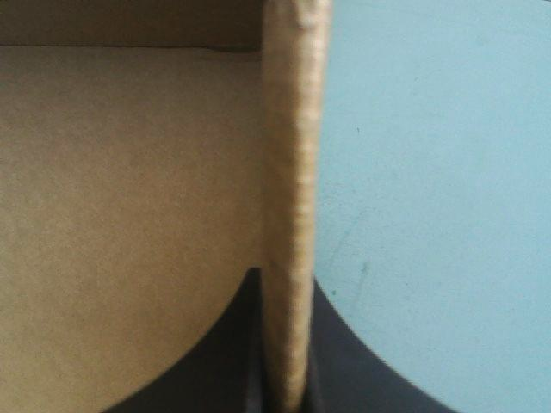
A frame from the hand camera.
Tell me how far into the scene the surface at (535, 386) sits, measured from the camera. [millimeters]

That's 367 mm.

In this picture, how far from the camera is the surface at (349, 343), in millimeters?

That's 82 mm.

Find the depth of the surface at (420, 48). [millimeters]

Looks like 476 mm.

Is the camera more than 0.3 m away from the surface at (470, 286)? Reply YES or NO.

YES

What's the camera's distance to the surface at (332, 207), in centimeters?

Roughly 42.6 cm from the viewpoint.

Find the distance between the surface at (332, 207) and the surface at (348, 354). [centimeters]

Somewhere around 35.1 cm.

